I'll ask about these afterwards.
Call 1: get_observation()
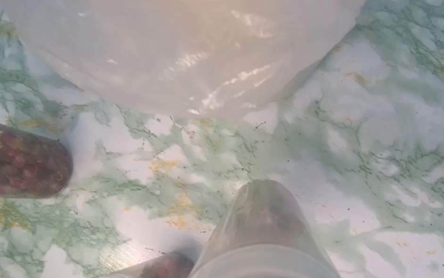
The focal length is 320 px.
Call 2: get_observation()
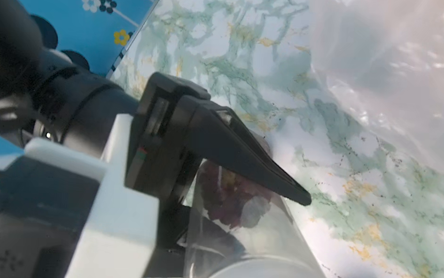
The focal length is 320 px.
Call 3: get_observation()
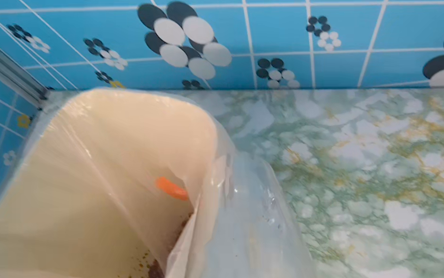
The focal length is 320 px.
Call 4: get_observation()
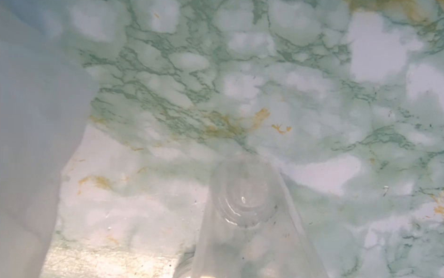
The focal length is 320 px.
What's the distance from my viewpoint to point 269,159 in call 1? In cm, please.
31.7 cm.
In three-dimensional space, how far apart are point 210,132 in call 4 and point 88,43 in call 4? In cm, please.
8.9 cm.
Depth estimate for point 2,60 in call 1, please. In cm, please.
40.4 cm.
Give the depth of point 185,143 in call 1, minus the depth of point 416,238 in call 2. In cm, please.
7.8 cm.
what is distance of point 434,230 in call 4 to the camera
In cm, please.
23.9 cm.
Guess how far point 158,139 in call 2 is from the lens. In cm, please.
16.0 cm.
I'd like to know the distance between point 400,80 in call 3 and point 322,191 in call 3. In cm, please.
24.6 cm.
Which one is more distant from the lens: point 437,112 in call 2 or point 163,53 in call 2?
Point 163,53 in call 2.
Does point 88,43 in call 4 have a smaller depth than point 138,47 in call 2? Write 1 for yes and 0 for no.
1
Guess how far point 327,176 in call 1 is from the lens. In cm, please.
30.2 cm.
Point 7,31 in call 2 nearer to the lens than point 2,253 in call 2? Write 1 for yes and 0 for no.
0
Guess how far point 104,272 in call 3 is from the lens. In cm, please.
44.7 cm.
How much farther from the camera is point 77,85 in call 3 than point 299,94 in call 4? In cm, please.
62.8 cm.
